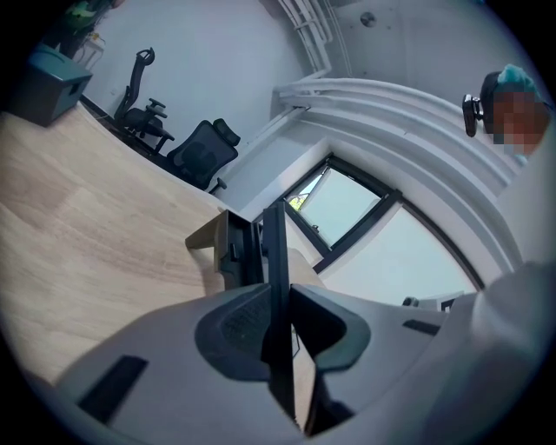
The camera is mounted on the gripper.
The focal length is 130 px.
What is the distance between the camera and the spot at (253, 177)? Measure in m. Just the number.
1.519
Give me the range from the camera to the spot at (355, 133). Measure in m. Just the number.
1.079
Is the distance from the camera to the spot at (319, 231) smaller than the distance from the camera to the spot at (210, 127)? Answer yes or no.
No.
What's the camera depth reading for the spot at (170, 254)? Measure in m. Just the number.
0.131
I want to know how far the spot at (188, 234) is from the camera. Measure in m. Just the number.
0.181
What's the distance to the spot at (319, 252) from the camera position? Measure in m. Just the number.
1.111
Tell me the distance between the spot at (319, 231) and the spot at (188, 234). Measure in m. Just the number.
1.417
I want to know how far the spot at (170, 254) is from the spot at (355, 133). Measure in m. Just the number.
1.623
